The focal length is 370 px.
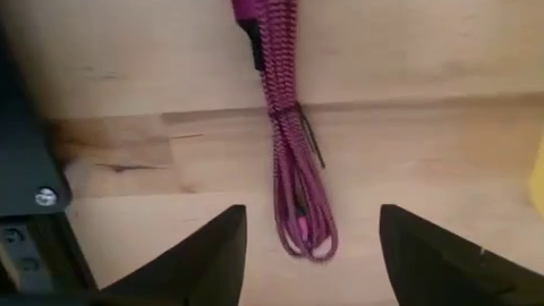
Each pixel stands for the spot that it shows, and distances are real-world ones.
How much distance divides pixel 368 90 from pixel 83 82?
13.2 cm

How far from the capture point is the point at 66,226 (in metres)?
0.211

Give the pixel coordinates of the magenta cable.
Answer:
(291, 122)

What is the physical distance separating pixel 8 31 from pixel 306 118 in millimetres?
137

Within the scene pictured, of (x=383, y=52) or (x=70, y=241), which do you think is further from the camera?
(x=70, y=241)

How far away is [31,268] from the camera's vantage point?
8.00 inches

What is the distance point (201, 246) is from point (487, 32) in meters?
0.146

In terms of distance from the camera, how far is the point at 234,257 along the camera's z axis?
86mm

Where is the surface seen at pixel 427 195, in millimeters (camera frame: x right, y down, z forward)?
(82, 22, 190)

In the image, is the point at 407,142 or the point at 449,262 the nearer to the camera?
the point at 449,262

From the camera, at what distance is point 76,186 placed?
0.202 m

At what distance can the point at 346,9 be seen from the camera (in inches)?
5.94

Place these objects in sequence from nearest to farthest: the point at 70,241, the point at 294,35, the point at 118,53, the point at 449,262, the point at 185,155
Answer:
the point at 449,262 → the point at 294,35 → the point at 118,53 → the point at 185,155 → the point at 70,241

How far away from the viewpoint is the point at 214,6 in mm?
154

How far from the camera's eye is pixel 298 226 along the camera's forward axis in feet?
0.609

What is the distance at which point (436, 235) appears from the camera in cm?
8.2

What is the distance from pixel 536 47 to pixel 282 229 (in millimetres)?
142

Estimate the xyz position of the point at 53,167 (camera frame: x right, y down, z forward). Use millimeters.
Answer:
(-101, 7, 171)
